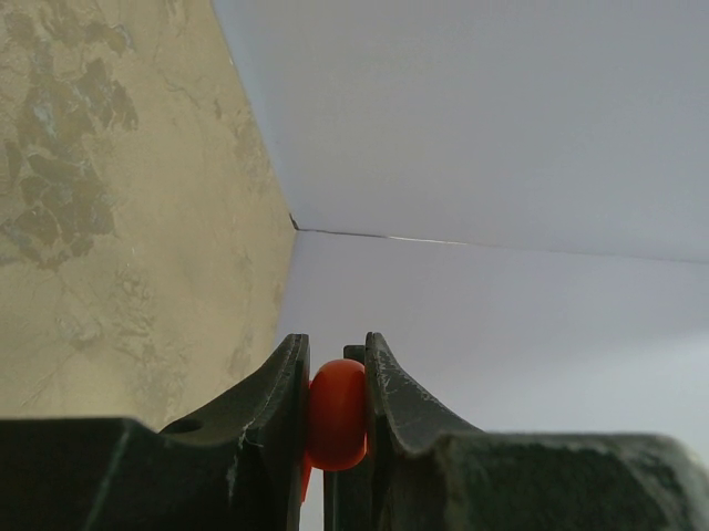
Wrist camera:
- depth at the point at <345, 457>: 126 mm
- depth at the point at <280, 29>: 485 mm
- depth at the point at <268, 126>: 625 mm
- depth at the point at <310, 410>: 130 mm
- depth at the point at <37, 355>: 261 mm
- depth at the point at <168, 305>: 410 mm
